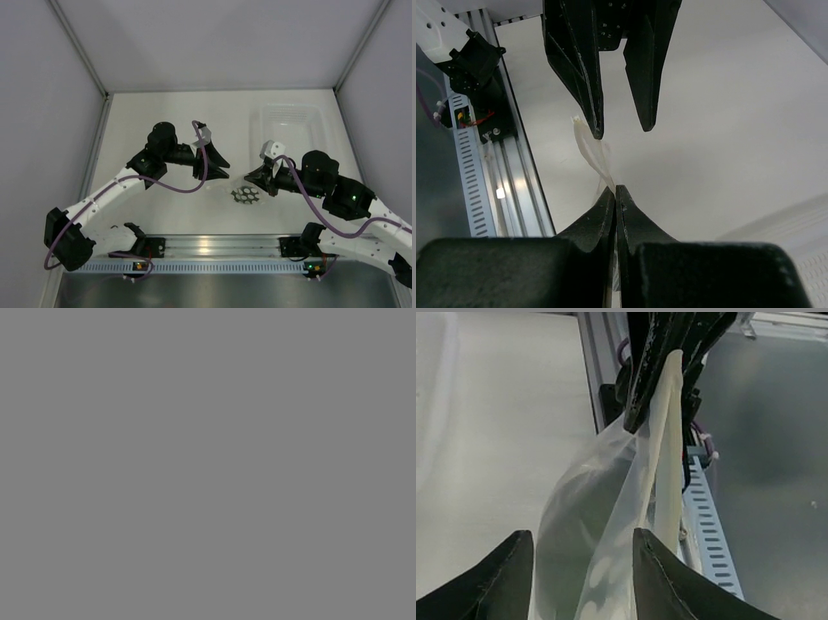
<question>Please estimate the fingertips' distance from the fake food @ x=574, y=512.</question>
<answer>60 mm</answer>
